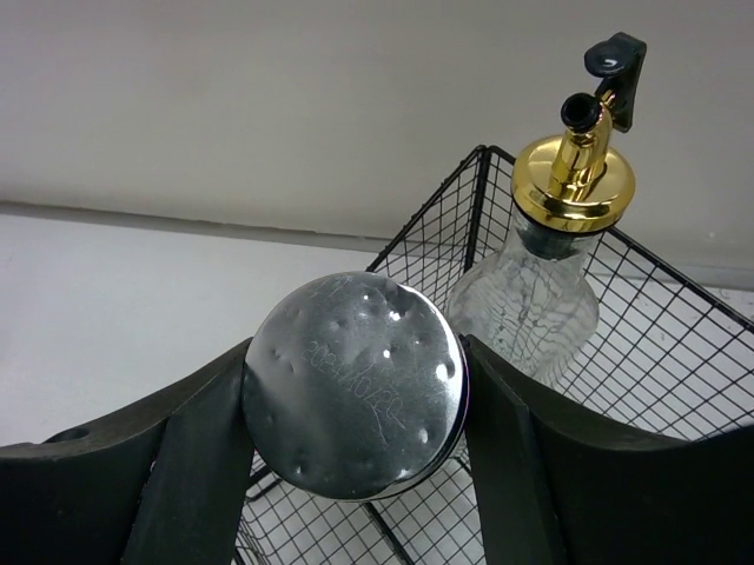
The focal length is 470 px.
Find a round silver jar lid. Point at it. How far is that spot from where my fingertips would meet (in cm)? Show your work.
Where the fingertips would meet: pixel (362, 346), depth ≈ 14.9 cm
Round silver jar lid: pixel (352, 383), depth ≈ 11.5 cm
Ahead = object depth − fingertip depth = 11.5 − 14.9 = -3.4 cm
Right of the fingertips ≈ -0.1 cm
Down from the fingertips ≈ 0.5 cm
Straight-line distance = √(ahead² + right² + down²) = √((-3.4)² + (-0.1)² + 0.5²) = 3.4 cm
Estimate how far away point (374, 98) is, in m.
0.385
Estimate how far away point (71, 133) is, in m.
0.478
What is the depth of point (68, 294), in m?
0.503
